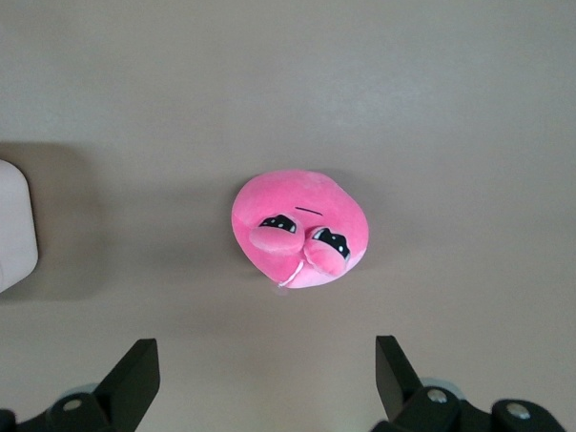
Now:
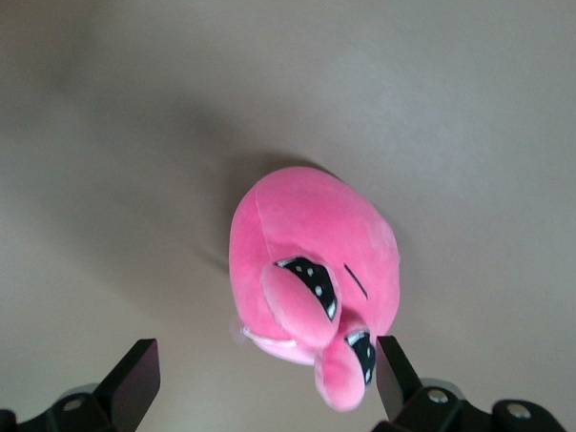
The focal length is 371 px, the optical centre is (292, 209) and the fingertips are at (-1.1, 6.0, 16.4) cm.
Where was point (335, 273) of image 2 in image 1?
[291, 214]
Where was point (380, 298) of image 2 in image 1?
[333, 211]
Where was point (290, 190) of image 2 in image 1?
[246, 194]
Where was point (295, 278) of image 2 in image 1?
[264, 227]
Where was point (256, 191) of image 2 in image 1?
[232, 210]
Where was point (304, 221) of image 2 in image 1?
[260, 202]
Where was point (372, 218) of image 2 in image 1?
[299, 175]
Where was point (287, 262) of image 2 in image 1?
[259, 225]
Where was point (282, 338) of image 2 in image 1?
[294, 268]
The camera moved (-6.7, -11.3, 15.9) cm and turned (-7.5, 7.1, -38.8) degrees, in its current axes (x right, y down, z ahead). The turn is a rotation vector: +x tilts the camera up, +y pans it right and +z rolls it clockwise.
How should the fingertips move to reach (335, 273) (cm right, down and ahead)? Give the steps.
In image 1: (291, 214)
Lens distortion: small
Without the rotation = (291, 214) rotated by (7.5, -7.1, 38.8) degrees = (261, 152)
Disparity in y = 152 - 273 = -121 px
Pixels from centre = 152 - 209 = -57 px
Depth = (focal length × move down - pixels from centre × move ahead) / disparity = (371 × (-11.3) - (-57) × 15.9) / (-121) = (-4192.3 - (-906.3)) / (-121) = -3286 / (-121) = 27.2 cm
Right of the camera = (x - centre x) × depth / focal length = (335 - 292) × 27.2 / 371 = 3.2 cm
Down from the camera = (y - centre y) × depth / focal length = (273 - 209) × 27.2 / 371 = 4.7 cm
Offset = (right, down, depth) - fingertips = (3.2, 4.7, 27.2) - (-1.1, 6.0, 16.4) = (4.3, -1.3, 10.8) cm
Between the fingers? no
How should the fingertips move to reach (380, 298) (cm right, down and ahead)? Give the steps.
In image 1: (333, 211)
Lens distortion: small
Without the rotation = (333, 211) rotated by (7.5, -7.1, 38.8) degrees = (296, 176)
Disparity in y = 176 - 298 = -122 px
Pixels from centre = 176 - 209 = -33 px
Depth = (focal length × move down - pixels from centre × move ahead) / disparity = (371 × (-11.3) - (-33) × 15.9) / (-122) = (-4192.3 - (-524.7)) / (-122) = -3667.6 / (-122) = 30.1 cm
Right of the camera = (x - centre x) × depth / focal length = (380 - 292) × 30.1 / 371 = 7.1 cm
Down from the camera = (y - centre y) × depth / focal length = (298 - 209) × 30.1 / 371 = 7.2 cm
Offset = (right, down, depth) - fingertips = (7.1, 7.2, 30.1) - (-1.1, 6.0, 16.4) = (8.2, 1.2, 13.7) cm
Between the fingers? no
